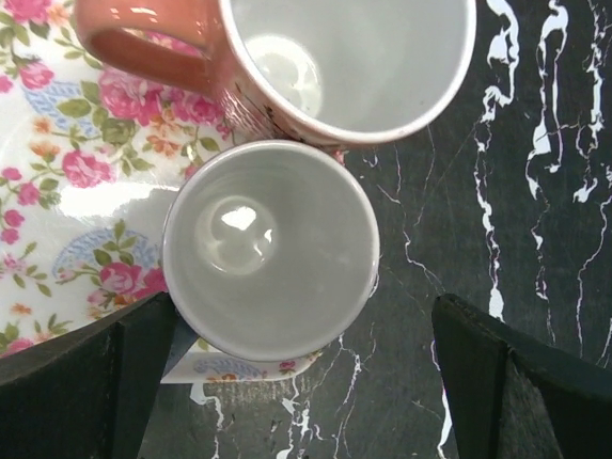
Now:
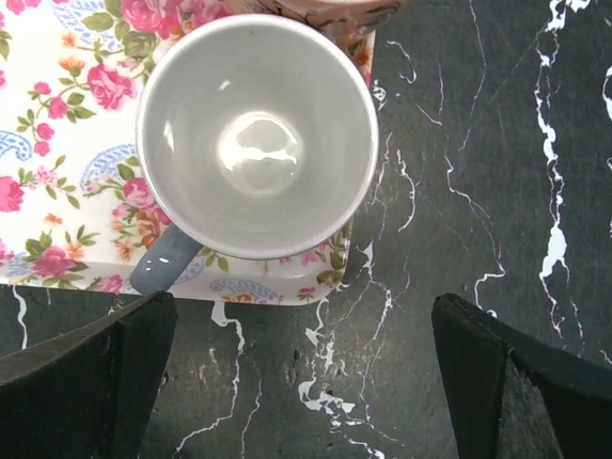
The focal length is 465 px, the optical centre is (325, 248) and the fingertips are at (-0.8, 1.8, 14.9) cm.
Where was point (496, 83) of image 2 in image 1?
[443, 166]
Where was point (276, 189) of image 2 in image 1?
[253, 268]
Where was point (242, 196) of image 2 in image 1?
[224, 276]
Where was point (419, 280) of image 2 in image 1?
[384, 343]
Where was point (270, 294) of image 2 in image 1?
[253, 371]
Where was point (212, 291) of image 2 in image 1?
[196, 373]
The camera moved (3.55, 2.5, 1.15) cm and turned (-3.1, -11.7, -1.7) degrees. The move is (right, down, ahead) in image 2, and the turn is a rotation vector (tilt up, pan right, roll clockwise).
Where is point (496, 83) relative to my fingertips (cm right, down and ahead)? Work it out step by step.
Match in image 1: (443, 166)
Lens distortion: small
Corrected for the turn = (443, 166) rotated by (3.1, 11.7, 1.7) degrees = (556, 137)
Parallax in x = 556 − 496 = 60 px
Pixels from centre = 556 − 325 = 231 px
Depth = (focal length × move right − pixels from centre × move ahead) / parallax = (465 × 3.55 − 231 × 1.15) / 60 = (1650.75 − 265.65) / 60 = 1385.1 / 60 = 23.1 cm
Right of the camera = (x − centre x) × depth / focal length = (496 − 325) × 23.1 / 465 = 8.5 cm
Down from the camera = (y − centre y) × depth / focal length = (83 − 248) × 23.1 / 465 = -8.2 cm
From the fingertips = (right, down, depth) − fingertips = (8.5, -8.2, 23.1) − (-0.8, 1.8, 14.9) = (9.3, -10.0, 8.2) cm
Would closing now pinch that exact spot? no
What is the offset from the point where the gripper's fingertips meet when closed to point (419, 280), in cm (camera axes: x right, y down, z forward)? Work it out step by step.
Match in image 1: (384, 343)
Lens distortion: small
Corrected for the turn = (384, 343) rotated by (3.1, 11.7, 1.7) degrees = (481, 324)
Parallax in x = 481 − 419 = 62 px
Pixels from centre = 481 − 325 = 156 px
Depth = (focal length × move right − pixels from centre × move ahead) / parallax = (465 × 3.55 − 156 × 1.15) / 62 = (1650.75 − 179.4) / 62 = 1471.35 / 62 = 23.7 cm
Right of the camera = (x − centre x) × depth / focal length = (419 − 325) × 23.7 / 465 = 4.8 cm
Down from the camera = (y − centre y) × depth / focal length = (280 − 248) × 23.7 / 465 = 1.6 cm
From the fingertips = (right, down, depth) − fingertips = (4.8, 1.6, 23.7) − (-0.8, 1.8, 14.9) = (5.6, -0.2, 8.8) cm
Would closing now pinch that exact spot? no
